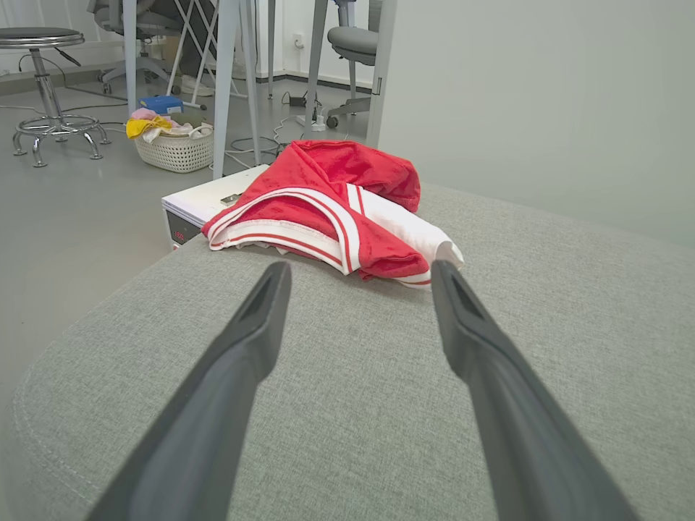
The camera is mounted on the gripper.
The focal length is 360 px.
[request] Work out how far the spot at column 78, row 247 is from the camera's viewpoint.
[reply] It's about 919mm away.
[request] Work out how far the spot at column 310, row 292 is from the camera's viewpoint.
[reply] It's about 297mm away.
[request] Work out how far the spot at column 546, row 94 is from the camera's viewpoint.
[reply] It's about 599mm away.
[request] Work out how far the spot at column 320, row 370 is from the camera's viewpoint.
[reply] It's about 241mm away.
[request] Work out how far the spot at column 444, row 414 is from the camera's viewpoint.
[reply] It's about 220mm away.
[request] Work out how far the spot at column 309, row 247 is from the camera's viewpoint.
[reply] It's about 316mm away.
